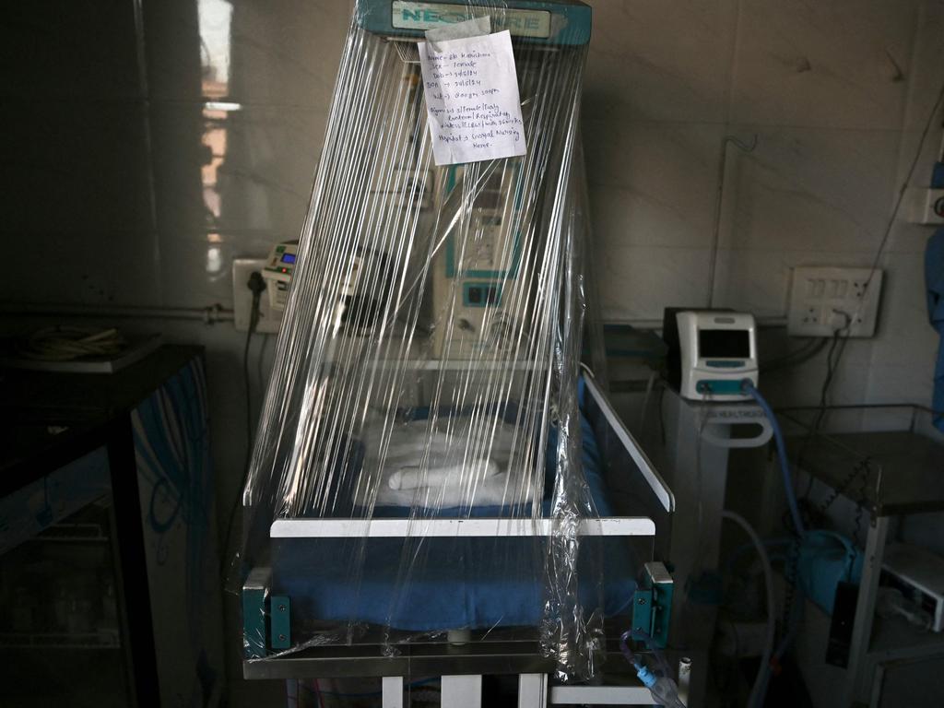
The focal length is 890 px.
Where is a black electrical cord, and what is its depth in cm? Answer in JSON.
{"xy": [251, 330], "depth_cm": 206.8}
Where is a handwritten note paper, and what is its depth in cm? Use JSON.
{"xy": [472, 99], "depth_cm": 136.4}
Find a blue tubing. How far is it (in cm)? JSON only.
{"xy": [780, 455], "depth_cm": 197.2}
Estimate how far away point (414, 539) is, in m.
1.35
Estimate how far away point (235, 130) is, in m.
2.02
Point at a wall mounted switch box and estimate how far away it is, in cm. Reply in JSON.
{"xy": [833, 302], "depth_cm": 222.7}
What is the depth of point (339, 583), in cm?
135.6
